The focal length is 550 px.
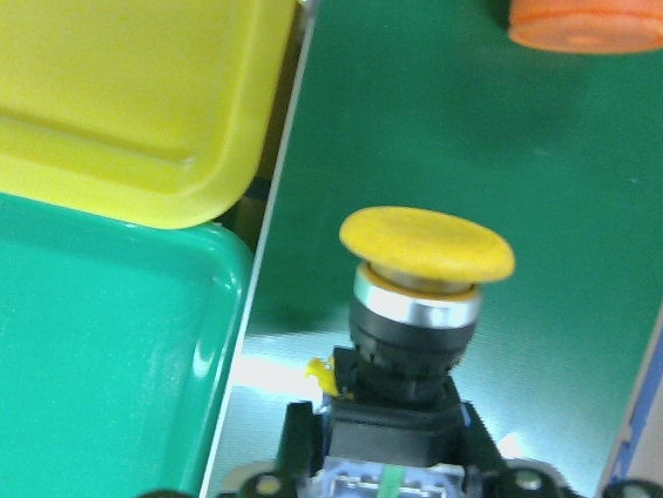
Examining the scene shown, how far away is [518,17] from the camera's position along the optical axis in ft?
0.534

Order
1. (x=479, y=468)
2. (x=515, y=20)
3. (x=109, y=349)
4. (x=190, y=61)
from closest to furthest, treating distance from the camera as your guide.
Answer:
(x=479, y=468) < (x=515, y=20) < (x=190, y=61) < (x=109, y=349)

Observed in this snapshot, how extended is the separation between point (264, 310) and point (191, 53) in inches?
4.67

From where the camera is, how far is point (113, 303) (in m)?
0.249

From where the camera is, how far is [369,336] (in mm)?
135

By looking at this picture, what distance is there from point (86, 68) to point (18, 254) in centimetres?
8.5

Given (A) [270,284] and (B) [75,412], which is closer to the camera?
(A) [270,284]

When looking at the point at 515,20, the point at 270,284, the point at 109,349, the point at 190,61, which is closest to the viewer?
the point at 515,20

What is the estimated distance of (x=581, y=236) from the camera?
195 mm

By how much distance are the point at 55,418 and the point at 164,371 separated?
0.055 m

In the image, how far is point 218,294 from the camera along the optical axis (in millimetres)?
246

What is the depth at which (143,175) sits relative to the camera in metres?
0.220

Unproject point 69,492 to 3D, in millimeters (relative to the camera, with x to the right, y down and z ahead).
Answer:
(-126, 117, 265)

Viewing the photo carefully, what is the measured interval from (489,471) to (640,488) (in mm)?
29

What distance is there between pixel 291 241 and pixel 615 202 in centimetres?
11.6

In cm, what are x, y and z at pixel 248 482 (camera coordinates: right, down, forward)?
(-1.7, 4.8, 11.4)

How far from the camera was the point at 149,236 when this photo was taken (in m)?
0.233

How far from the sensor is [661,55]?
0.185 meters

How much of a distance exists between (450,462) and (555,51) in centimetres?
13.6

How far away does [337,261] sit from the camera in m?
0.188

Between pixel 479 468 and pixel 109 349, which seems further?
pixel 109 349

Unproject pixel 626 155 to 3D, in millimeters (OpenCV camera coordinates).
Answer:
(104, -33, 191)

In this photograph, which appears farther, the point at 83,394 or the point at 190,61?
the point at 83,394
